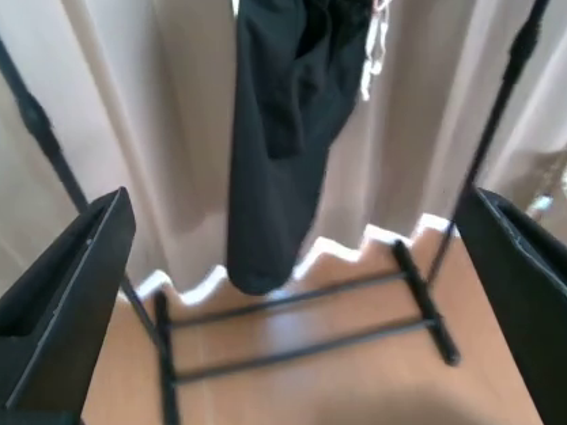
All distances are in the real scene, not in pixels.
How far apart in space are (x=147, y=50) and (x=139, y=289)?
0.745 meters

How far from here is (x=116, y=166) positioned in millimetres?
982

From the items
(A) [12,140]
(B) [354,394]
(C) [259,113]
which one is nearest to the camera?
(C) [259,113]

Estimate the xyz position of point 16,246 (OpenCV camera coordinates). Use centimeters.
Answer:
(-69.9, 8.9, 113.1)

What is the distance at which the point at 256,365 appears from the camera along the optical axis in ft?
3.983

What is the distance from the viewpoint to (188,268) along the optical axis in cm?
126.9

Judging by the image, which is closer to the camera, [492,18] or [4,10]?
[4,10]

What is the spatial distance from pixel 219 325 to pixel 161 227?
378 millimetres

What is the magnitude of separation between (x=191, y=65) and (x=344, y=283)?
0.802 metres

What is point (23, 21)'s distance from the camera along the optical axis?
2.308 ft

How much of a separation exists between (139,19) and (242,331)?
86.6 cm

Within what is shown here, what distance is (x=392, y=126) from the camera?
3.745 ft

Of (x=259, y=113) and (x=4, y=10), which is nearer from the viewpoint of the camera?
(x=259, y=113)

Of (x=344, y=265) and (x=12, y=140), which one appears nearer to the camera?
(x=12, y=140)

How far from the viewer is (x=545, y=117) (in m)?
1.172

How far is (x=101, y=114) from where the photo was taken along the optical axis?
0.869 meters

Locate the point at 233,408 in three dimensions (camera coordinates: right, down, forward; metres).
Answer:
(-0.133, 0.514, 1.150)

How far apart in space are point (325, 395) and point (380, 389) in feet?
0.480

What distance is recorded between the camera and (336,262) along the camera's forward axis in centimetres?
142.6

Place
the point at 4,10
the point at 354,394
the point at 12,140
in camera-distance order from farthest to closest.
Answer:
the point at 354,394 → the point at 12,140 → the point at 4,10

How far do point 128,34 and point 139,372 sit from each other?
894 mm

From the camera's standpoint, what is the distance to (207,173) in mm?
1087

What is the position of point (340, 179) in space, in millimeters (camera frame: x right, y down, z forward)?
(150, -87, 1198)
